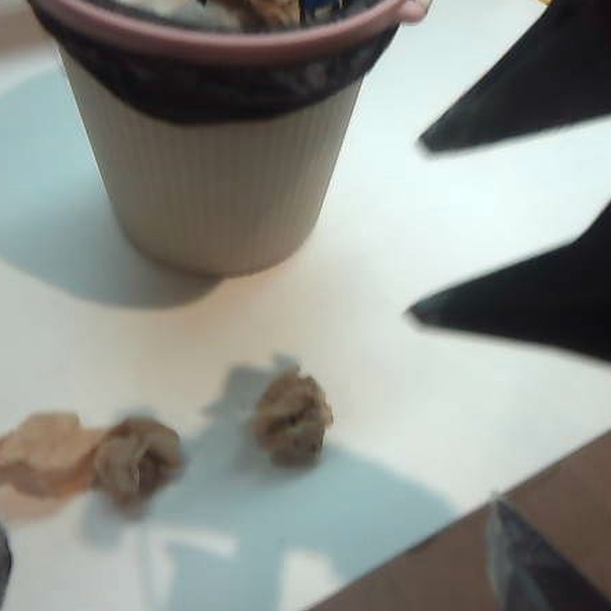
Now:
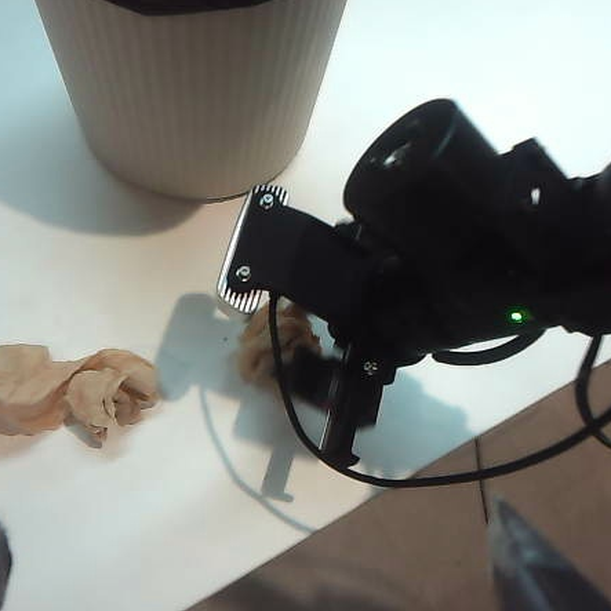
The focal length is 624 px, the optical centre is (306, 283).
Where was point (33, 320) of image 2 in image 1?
[66, 389]
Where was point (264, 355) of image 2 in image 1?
[279, 422]
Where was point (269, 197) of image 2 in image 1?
moved
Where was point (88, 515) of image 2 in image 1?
[113, 577]
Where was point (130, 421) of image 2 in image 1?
[153, 485]
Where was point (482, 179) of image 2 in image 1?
moved
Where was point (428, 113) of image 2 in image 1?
moved
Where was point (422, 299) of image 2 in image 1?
moved
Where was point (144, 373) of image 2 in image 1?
[166, 440]
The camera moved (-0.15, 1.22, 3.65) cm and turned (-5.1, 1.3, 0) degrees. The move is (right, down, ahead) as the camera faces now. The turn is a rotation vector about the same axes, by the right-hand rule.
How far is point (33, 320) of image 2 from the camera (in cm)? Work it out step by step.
Same point in image 1: (66, 389)
Lens distortion: small
Without the rotation = (66, 389) rotated by (5.1, -1.3, 0) degrees = (52, 333)
Disparity in x = 52 − 33 = 19 px
Pixels from centre = 52 − 306 = -254 px
Depth = (focal length × move right − pixels from centre × move ahead) / disparity = (624 × (-0.15) − (-254) × 3.65) / 19 = (-93.6 − (-927.1)) / 19 = 833.5 / 19 = 43.9 cm
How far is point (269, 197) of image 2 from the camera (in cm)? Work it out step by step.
Same point in image 1: it moved, so can't triangulate
Estimated depth ≈ 32.7 cm
